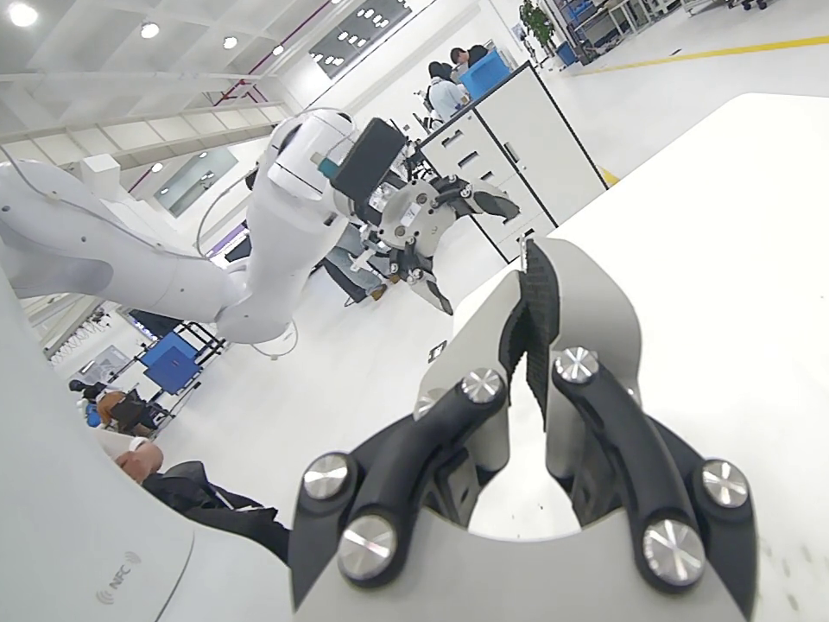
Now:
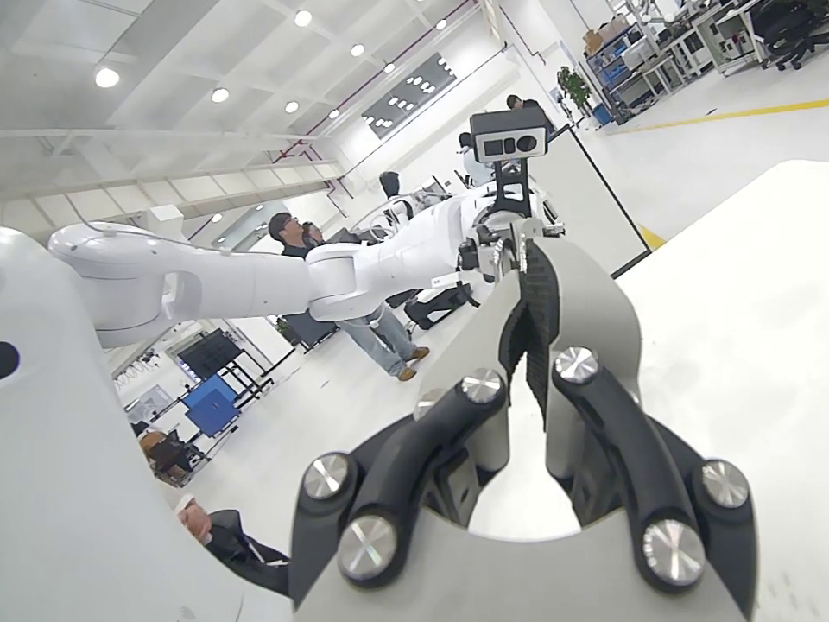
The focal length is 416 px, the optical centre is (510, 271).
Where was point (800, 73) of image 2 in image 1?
[766, 13]
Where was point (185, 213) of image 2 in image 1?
[121, 163]
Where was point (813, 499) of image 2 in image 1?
[749, 411]
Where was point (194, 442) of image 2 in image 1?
[157, 400]
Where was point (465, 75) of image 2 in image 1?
[421, 8]
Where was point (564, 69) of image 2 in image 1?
[527, 3]
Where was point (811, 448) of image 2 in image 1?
[748, 364]
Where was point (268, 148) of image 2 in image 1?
[208, 89]
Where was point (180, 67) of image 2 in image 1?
[104, 0]
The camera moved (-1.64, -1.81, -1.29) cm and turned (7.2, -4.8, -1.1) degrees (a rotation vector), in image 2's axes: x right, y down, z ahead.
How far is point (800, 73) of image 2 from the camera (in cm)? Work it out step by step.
In image 1: (766, 13)
Lens distortion: too large to triangulate
Depth by eye ≈ 380.8 cm
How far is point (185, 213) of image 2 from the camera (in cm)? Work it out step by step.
In image 1: (121, 163)
Lens distortion: too large to triangulate
Depth by eye ≈ 565.0 cm
